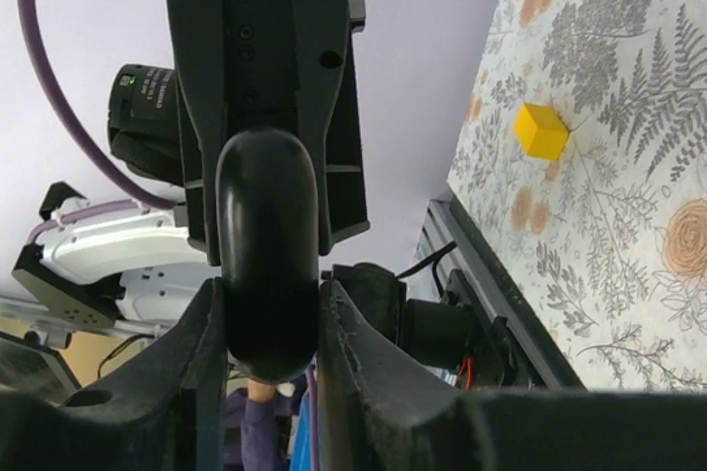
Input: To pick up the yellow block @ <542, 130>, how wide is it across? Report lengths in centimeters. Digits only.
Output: 4.4
